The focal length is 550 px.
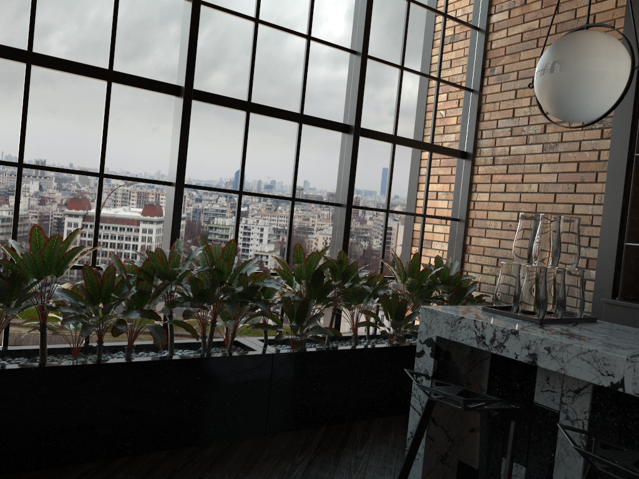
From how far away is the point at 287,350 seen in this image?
123 inches

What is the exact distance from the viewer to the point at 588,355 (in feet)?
5.45

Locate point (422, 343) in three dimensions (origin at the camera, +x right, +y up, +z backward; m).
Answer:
(0.41, -0.42, -2.23)

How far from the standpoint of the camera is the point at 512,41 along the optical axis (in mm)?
4309

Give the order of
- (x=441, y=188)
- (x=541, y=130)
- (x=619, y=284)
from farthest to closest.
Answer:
(x=441, y=188), (x=541, y=130), (x=619, y=284)

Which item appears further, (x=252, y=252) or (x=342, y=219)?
(x=342, y=219)

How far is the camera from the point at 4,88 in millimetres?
2721

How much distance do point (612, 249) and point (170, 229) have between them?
276cm

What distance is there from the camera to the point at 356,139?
12.6 ft

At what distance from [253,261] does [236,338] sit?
563 mm

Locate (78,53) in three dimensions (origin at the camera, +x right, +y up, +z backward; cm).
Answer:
(-126, 97, -290)

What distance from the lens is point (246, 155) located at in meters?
3.48

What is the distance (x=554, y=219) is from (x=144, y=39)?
2.34 meters

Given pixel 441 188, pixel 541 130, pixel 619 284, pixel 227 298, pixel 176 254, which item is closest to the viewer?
pixel 176 254

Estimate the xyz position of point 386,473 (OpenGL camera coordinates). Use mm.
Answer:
(331, -1152, -2727)

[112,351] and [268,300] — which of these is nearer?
[112,351]

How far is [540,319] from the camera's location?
2066 millimetres

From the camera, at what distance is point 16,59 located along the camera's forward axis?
107 inches

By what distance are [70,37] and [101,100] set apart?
34 centimetres

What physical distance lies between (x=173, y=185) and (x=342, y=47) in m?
1.56

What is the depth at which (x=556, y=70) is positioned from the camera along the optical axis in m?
2.01

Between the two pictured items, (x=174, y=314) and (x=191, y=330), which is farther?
(x=174, y=314)

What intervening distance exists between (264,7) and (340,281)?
1781 mm
